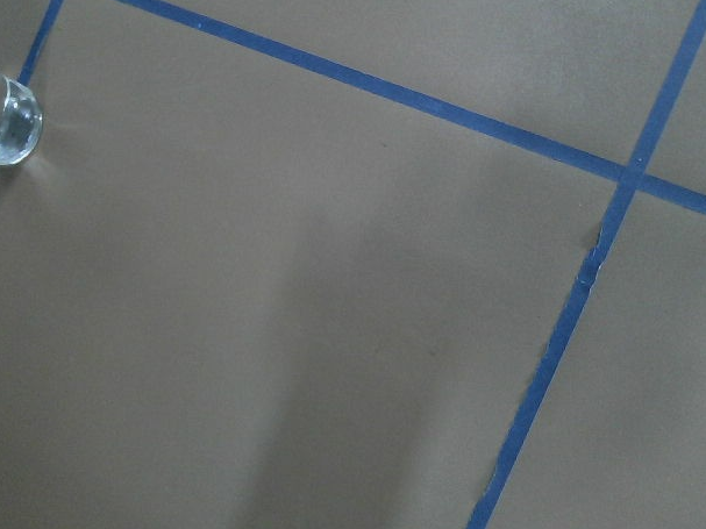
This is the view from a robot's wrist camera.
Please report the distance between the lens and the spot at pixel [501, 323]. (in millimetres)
317 millimetres.
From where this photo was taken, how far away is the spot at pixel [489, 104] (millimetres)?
323 millimetres.
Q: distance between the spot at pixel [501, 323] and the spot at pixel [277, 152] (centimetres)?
17.5 centimetres.
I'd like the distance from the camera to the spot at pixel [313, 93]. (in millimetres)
342 millimetres.
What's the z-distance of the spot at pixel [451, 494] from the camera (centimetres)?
31.8 centimetres.
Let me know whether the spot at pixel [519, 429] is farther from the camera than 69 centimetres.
Nope.
